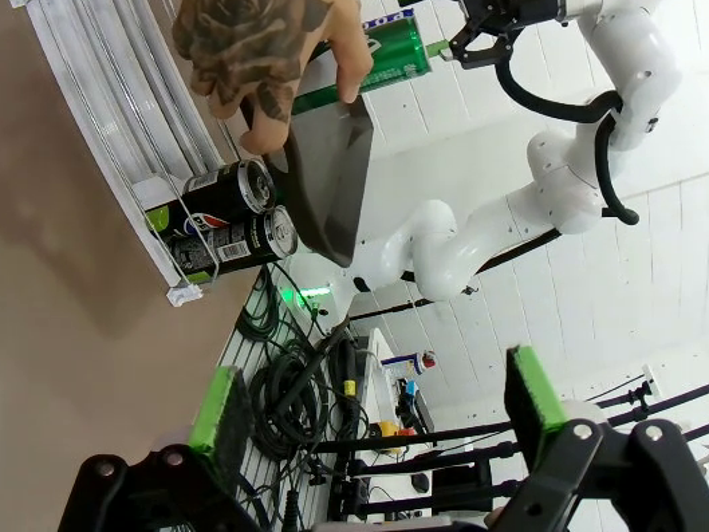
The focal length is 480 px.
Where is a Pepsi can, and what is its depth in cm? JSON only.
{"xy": [219, 197], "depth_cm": 44.0}
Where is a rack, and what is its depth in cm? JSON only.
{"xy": [99, 28], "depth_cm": 44.5}
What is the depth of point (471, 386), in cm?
272.9
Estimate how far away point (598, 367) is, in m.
2.602
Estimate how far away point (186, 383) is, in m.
0.476
